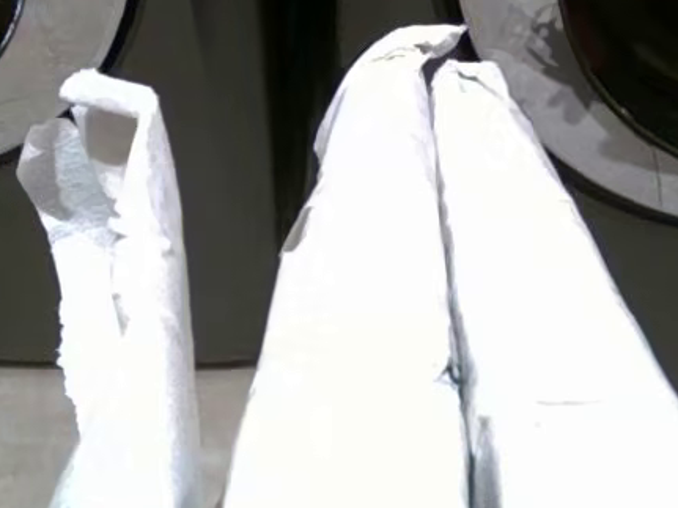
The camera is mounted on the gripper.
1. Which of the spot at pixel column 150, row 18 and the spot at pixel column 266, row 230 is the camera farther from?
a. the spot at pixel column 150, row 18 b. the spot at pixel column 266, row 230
b
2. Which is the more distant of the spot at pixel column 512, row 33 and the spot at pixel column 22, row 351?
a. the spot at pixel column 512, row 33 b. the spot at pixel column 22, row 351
b
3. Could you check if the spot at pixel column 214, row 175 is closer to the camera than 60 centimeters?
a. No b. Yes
a
